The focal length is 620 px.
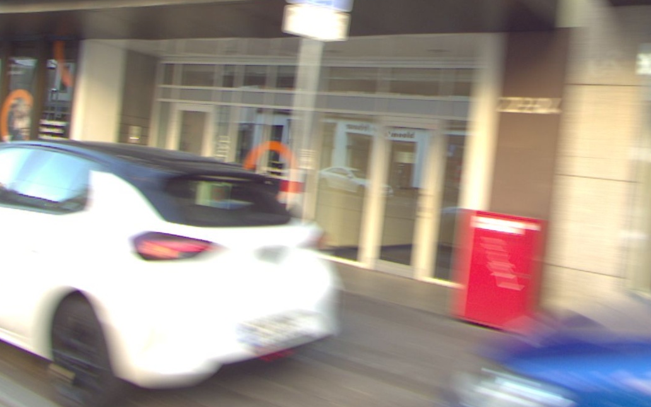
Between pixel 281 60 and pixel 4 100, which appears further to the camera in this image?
pixel 4 100

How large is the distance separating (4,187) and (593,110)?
487 centimetres

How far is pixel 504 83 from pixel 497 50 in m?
0.38

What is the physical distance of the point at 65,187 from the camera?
4.22m

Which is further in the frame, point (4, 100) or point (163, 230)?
point (4, 100)

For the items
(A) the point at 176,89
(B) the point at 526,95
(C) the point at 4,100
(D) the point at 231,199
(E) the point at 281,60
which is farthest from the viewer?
(C) the point at 4,100

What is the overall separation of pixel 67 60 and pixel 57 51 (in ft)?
3.23

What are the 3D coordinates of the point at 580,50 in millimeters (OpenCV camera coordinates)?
(2502, -1451, 5823)

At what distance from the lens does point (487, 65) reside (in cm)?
653

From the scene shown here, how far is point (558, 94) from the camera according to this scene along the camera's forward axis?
5998mm

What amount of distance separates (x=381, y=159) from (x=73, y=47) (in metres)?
6.38

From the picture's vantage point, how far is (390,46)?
7.63 meters

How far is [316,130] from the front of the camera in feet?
32.5

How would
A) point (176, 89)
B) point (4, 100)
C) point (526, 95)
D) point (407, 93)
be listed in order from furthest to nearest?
1. point (4, 100)
2. point (176, 89)
3. point (407, 93)
4. point (526, 95)

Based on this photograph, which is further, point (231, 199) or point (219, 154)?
point (219, 154)

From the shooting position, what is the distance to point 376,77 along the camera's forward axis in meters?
10.0

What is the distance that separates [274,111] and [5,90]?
5856 millimetres

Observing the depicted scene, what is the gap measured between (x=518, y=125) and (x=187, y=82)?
845cm

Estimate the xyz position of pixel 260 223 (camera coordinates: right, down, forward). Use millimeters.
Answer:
(-392, 119, 3934)

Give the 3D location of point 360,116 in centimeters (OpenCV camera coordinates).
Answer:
(54, -127, 939)

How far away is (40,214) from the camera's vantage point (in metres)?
3.97

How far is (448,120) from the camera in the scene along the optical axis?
845 cm

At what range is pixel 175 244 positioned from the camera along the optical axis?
3.48 meters
